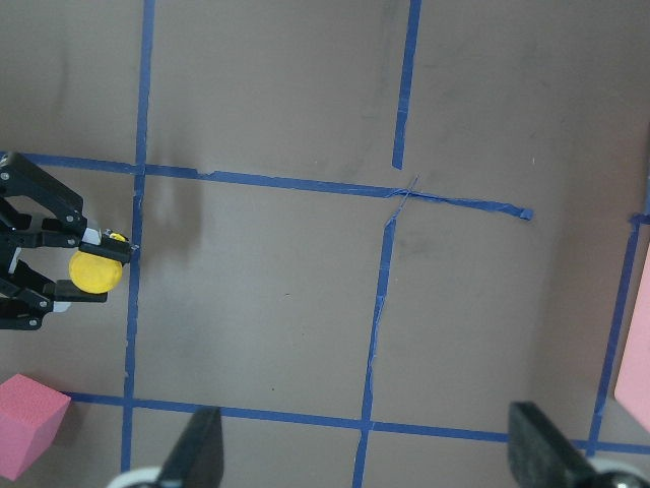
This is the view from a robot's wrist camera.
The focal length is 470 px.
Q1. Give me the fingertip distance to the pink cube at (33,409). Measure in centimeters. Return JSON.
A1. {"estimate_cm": 41}

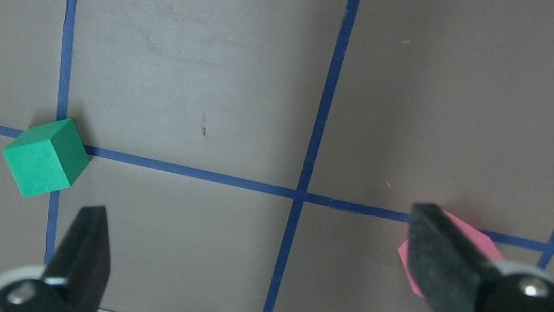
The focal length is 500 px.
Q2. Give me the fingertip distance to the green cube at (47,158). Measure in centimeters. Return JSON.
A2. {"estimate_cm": 32}

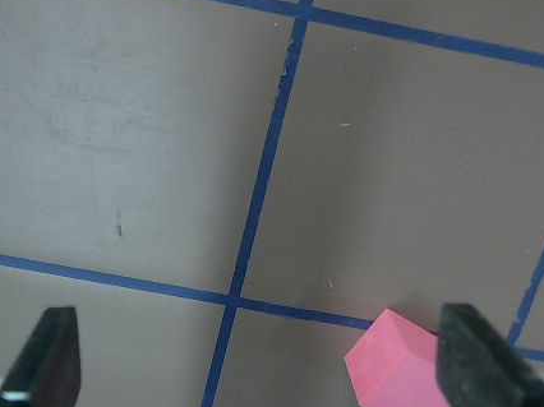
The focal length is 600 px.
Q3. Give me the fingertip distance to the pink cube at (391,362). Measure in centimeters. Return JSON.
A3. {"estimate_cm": 33}

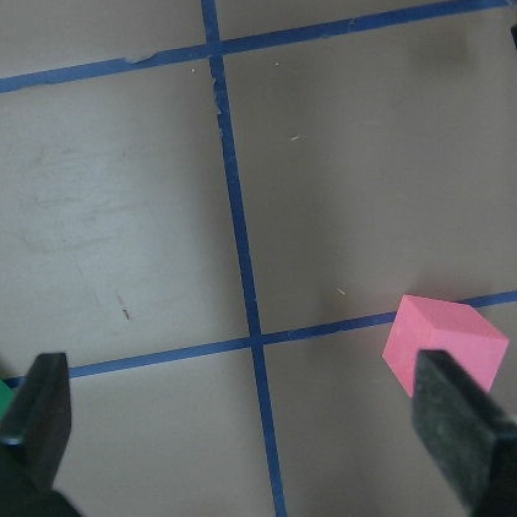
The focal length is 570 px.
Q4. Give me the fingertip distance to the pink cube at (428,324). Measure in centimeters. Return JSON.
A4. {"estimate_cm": 32}

